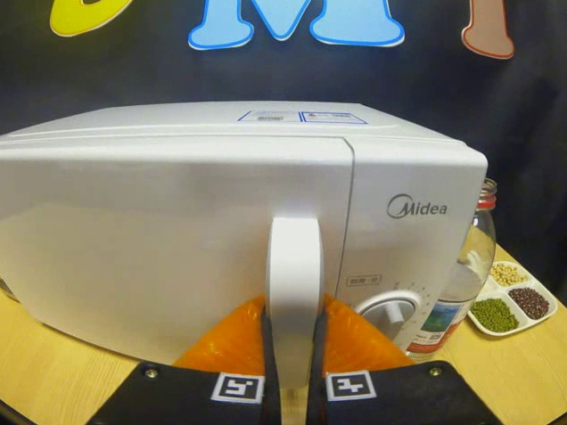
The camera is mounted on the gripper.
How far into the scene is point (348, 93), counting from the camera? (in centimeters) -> The depth of point (348, 93) is 40.9 centimeters.
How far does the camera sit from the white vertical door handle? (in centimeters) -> The estimated depth of the white vertical door handle from the camera is 10.7 centimeters.
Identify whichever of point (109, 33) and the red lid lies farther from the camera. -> Ranking point (109, 33) and the red lid by depth, the farther comes out as point (109, 33).
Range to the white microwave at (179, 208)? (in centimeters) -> The white microwave at (179, 208) has a depth from the camera of 11.5 centimeters.
